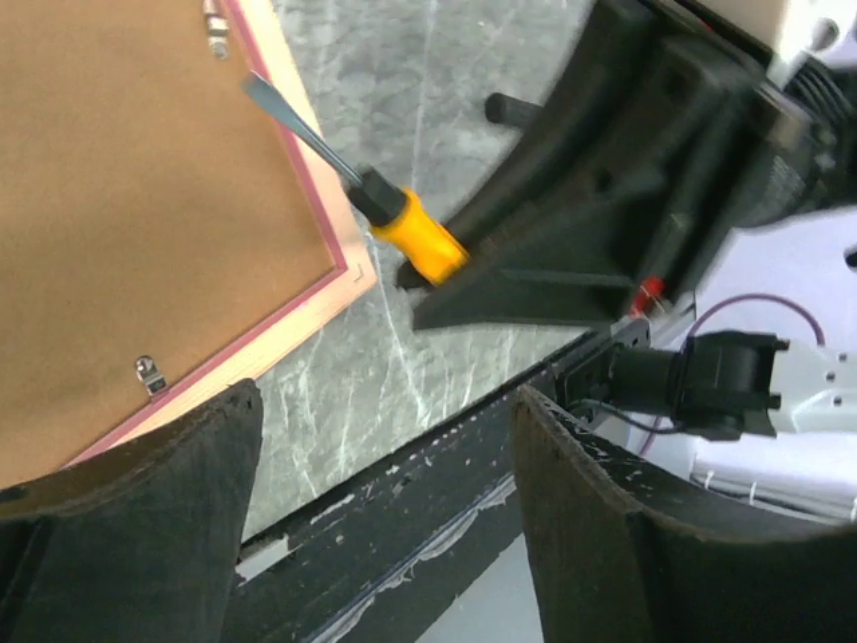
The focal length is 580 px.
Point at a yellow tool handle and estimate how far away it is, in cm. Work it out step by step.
Position in the image: (413, 233)
Edges: (407, 257), (437, 223)
Size in the image = √((437 − 407)² + (257 − 223)²) = 45 px
True size ≈ 1.5 cm
Distance from the camera = focal length × true size / size in the image = 580 × 1.5 / 45 = 19.3 cm
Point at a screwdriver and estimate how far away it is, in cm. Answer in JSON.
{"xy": [388, 206], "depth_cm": 17.9}
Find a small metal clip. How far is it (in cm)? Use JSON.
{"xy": [149, 374], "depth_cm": 22.2}
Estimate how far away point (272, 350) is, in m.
0.253
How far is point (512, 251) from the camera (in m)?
0.193
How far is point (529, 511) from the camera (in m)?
0.126
